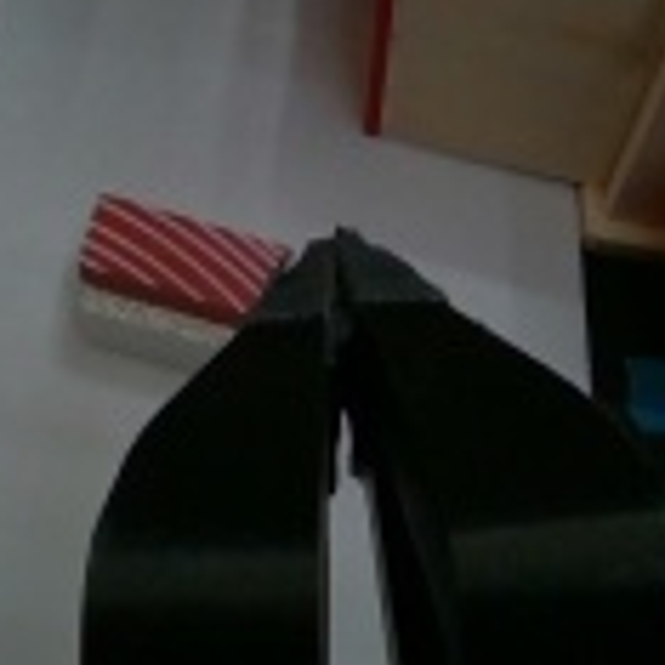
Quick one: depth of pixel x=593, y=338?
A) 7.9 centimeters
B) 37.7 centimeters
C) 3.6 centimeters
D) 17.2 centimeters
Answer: B
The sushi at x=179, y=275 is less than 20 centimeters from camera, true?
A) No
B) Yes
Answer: A
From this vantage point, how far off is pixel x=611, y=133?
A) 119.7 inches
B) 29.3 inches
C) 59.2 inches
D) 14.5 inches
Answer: D
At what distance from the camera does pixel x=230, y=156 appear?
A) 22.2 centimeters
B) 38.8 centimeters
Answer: B
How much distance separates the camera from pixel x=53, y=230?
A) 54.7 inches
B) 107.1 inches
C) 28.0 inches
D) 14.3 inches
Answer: D
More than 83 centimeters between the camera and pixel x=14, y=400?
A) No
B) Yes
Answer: A
